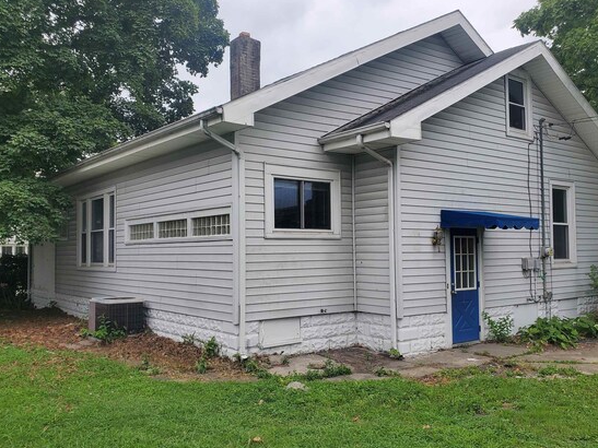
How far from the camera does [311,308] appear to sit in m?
8.30

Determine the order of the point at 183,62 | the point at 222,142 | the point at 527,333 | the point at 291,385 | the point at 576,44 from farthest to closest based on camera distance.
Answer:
the point at 183,62 → the point at 576,44 → the point at 527,333 → the point at 222,142 → the point at 291,385

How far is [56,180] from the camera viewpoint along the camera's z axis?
43.6 ft

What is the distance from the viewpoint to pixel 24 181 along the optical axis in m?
11.5

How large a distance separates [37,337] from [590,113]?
40.7ft

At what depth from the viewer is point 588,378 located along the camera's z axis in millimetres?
6524

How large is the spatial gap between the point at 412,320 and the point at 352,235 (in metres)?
1.74

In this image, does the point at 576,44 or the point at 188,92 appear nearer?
the point at 576,44

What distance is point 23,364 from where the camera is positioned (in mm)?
7642

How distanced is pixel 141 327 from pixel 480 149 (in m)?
7.30

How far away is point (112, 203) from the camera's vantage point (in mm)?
11776

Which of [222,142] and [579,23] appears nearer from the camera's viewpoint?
[222,142]

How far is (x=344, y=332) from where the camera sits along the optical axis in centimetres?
865

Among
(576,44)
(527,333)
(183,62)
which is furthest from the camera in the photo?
(183,62)

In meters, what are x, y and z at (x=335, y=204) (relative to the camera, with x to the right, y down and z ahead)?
(0.61, -0.33, 8.69)

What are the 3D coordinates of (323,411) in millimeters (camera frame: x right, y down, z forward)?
(248, 1925, 5274)

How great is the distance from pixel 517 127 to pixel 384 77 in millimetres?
3126

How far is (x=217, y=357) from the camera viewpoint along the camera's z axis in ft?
26.0

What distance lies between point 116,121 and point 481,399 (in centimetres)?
1161

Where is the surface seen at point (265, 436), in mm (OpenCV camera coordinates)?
(-297, 1872, 4536)

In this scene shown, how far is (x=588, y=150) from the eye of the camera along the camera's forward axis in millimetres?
11854

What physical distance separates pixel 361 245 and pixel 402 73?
11.9ft

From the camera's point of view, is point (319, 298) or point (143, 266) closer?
point (319, 298)
